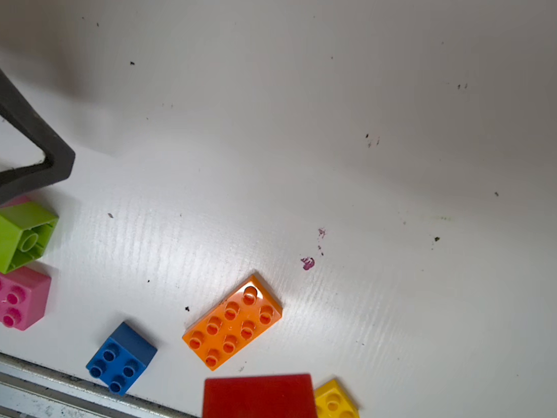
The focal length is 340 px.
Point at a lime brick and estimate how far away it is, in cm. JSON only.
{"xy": [21, 225], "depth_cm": 19.8}
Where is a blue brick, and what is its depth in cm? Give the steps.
Position in the image: (118, 363)
Opposite edges: (103, 345), (139, 375)
Apparent span = sqrt((139 - 103)^2 + (375 - 345)^2) = 47 px
True span ≈ 3.0 cm
Depth = focal length * true span / apparent span = 340 * 3.0 / 47 = 21.7 cm
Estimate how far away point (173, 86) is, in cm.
19.9
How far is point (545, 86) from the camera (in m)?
0.190
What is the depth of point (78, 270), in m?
0.234
